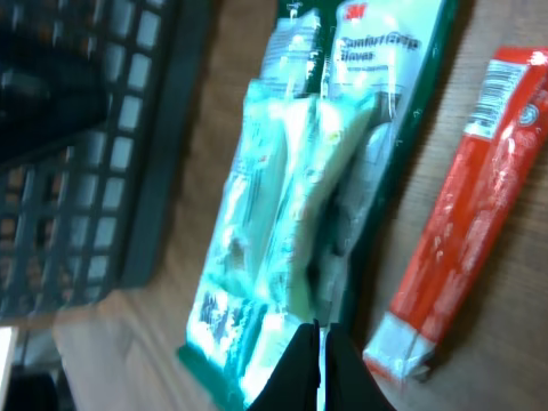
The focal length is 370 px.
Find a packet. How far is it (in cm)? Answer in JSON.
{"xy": [532, 78], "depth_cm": 14.0}
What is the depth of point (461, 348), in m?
0.152
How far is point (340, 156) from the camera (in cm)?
17.2
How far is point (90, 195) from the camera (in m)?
0.312
